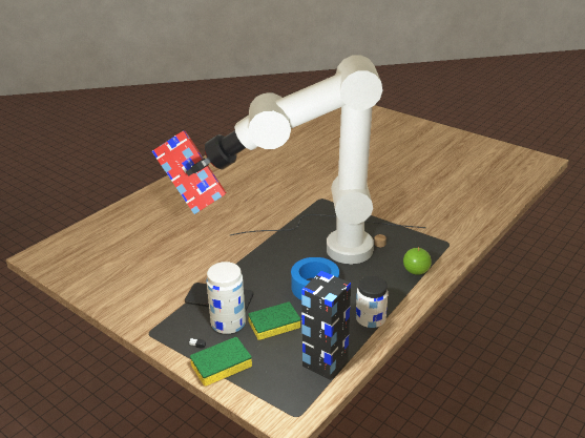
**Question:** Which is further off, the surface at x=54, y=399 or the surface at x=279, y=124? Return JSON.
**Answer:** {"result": "surface at x=54, y=399"}

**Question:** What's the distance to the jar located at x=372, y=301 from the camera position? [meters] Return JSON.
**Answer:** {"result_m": 1.41}

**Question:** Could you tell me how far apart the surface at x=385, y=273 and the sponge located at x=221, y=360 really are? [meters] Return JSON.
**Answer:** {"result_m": 0.49}

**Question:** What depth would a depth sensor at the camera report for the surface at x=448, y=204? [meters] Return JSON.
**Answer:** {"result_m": 1.88}

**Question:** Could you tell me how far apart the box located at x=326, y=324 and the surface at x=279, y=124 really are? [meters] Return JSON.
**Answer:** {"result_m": 0.43}

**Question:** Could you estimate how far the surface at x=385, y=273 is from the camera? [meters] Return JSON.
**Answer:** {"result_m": 1.62}

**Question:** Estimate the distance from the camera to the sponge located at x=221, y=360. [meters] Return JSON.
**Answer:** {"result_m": 1.34}

